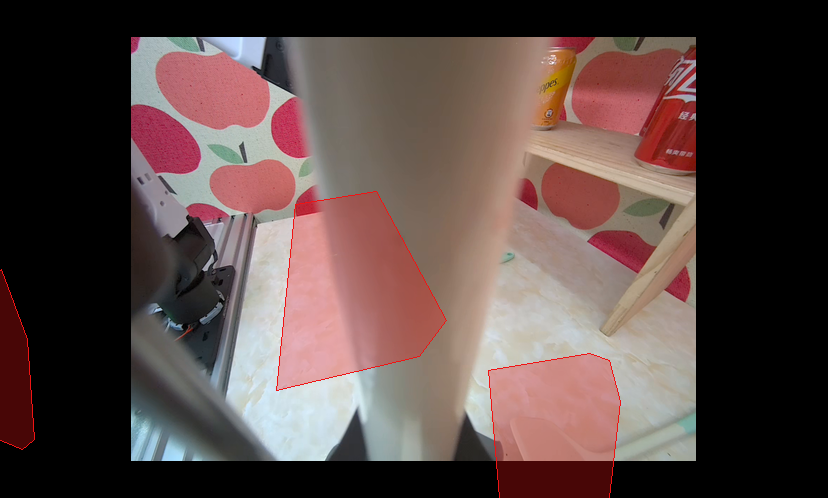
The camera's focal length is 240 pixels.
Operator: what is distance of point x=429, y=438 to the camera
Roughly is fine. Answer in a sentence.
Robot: From where the picture was taken, point x=429, y=438 is about 65 millimetres away.
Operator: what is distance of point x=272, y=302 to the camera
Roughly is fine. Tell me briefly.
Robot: The depth of point x=272, y=302 is 402 millimetres.
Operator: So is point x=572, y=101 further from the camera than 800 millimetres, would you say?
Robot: no
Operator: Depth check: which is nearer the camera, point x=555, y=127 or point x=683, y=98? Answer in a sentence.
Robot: Of point x=555, y=127 and point x=683, y=98, the lower depth value goes to point x=683, y=98.
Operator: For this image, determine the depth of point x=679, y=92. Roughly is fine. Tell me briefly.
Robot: The distance between the lens and point x=679, y=92 is 254 millimetres.
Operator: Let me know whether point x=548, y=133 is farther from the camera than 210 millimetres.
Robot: yes
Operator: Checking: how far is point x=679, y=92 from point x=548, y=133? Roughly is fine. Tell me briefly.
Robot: The distance of point x=679, y=92 from point x=548, y=133 is about 184 millimetres.
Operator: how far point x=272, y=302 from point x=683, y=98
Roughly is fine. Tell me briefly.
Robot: Between point x=272, y=302 and point x=683, y=98, the distance is 592 millimetres.
